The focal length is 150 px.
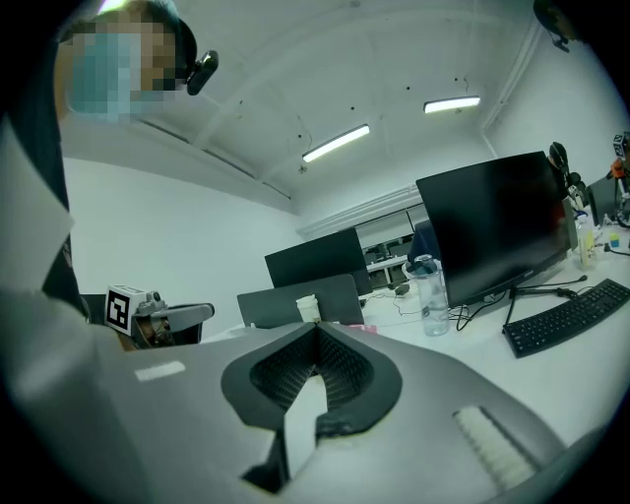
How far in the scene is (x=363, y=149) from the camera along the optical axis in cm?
270.1

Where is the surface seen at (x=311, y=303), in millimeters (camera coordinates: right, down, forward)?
(-24, 225, 585)

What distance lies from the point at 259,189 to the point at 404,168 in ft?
9.83

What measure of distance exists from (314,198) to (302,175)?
61.4 centimetres

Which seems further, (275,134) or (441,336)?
(275,134)

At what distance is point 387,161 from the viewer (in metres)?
2.71

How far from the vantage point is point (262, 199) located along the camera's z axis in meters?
2.87

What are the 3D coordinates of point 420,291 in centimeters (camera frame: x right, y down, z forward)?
(32.2, 13.5, 40.2)

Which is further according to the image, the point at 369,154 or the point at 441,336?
the point at 369,154

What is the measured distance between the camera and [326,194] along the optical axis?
3418 mm

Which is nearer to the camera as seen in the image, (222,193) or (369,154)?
(222,193)

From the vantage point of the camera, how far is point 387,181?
8.990ft

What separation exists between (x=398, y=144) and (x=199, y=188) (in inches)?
147.06

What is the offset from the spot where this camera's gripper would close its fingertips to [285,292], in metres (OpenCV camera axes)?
(-0.153, 0.172, 0.622)

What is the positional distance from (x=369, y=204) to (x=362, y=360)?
3.14 meters

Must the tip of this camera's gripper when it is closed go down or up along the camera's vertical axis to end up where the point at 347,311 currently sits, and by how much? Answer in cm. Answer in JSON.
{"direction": "down", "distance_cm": 21.1}

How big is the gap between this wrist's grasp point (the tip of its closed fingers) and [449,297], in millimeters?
424

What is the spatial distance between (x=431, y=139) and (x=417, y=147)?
367 mm

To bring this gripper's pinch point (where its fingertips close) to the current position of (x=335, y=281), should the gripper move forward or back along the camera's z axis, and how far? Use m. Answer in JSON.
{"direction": "forward", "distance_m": 0.505}

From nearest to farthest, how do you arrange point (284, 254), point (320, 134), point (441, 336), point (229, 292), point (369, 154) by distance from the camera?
point (441, 336)
point (284, 254)
point (229, 292)
point (320, 134)
point (369, 154)

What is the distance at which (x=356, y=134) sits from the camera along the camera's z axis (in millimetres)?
1835

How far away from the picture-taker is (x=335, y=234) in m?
0.77

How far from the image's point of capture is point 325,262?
2.621ft

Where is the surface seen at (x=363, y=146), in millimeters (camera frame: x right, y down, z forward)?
(940, -2087, 2621)

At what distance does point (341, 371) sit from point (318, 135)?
306.7 cm

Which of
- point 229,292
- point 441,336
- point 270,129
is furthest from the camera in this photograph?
point 270,129

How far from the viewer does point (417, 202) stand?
102.99 inches
